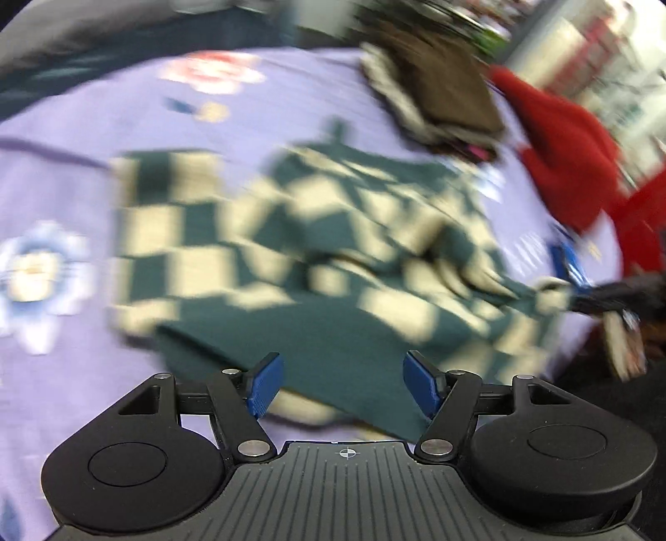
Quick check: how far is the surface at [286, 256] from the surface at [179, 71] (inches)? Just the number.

14.3

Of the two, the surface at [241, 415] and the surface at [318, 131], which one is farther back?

surface at [318, 131]

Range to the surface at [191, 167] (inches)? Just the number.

9.9

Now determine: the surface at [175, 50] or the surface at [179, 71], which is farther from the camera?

surface at [175, 50]

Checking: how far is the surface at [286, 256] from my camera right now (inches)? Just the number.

10.7

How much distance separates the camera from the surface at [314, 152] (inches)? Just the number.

13.8

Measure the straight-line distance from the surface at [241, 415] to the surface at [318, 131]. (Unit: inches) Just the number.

15.1

